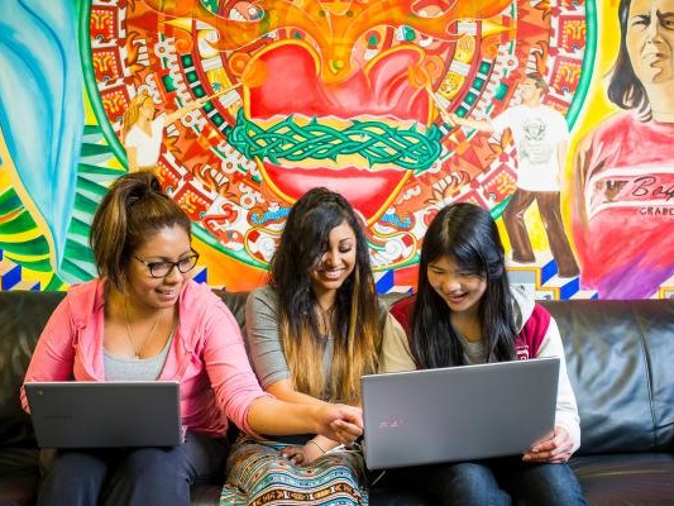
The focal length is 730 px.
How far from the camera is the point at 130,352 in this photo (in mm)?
1680

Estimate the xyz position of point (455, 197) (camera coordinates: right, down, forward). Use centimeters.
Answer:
(39, -18, 238)

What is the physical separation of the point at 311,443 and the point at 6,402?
0.88m

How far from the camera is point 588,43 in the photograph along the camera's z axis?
2.40 metres

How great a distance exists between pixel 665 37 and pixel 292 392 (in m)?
1.74

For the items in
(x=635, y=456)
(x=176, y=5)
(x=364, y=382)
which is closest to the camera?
(x=364, y=382)

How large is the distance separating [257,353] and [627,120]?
148cm

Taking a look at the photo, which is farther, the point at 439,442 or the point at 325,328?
the point at 325,328

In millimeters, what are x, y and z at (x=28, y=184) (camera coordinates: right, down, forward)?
(-966, -216, 2277)

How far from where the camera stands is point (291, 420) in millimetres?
1504

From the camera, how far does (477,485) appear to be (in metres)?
1.43

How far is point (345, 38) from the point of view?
235 centimetres

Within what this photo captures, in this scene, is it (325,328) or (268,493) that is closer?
(268,493)

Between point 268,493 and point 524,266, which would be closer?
point 268,493

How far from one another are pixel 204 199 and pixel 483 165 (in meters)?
0.91

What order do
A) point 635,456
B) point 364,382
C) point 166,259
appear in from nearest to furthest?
point 364,382 → point 166,259 → point 635,456

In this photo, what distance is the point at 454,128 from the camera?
237cm

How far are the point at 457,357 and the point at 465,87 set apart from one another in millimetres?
1020

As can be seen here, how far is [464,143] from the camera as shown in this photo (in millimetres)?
2373

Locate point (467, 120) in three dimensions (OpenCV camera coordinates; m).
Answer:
(0.42, -0.43, 2.37)

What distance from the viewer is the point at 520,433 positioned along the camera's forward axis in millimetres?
1453

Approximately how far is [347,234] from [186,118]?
83 cm

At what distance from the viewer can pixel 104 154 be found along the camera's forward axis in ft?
7.54
